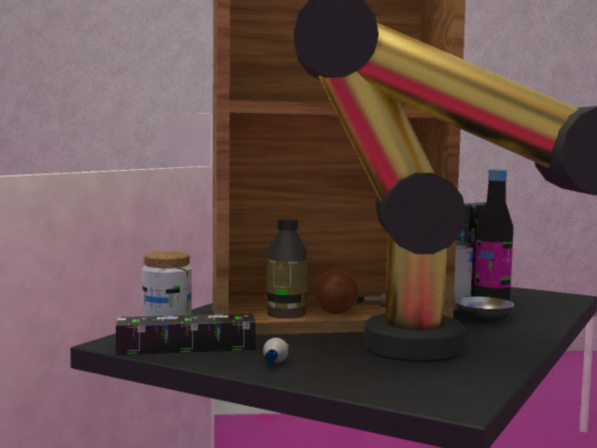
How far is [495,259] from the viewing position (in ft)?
4.084

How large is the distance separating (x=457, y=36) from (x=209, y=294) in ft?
3.148

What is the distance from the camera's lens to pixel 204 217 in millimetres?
1789

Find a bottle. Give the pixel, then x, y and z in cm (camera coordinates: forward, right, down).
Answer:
[494, 242], at (124.2, 31.9, 3.0)

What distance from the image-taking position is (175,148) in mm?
2683

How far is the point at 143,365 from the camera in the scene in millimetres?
968

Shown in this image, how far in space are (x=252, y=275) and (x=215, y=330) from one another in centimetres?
24.5

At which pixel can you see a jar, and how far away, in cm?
[167,284], 108.1 cm

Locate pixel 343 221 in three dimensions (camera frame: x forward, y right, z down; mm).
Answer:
(1256, 74, -4)

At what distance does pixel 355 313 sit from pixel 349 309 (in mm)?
21

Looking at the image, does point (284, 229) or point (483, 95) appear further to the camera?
point (284, 229)

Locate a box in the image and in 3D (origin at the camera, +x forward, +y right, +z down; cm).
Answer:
(185, 333), at (100.3, -14.6, 14.2)

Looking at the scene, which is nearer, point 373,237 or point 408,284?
point 408,284

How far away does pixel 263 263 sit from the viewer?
4.086 ft

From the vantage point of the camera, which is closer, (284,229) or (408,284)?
(408,284)

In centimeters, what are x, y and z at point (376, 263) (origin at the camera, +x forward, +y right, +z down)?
(127.3, 12.9, 6.6)

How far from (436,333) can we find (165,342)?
1.138 feet

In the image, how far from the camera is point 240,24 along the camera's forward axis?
3.922 feet

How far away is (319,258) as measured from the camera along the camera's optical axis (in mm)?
1258

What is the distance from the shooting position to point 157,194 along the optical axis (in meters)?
1.637
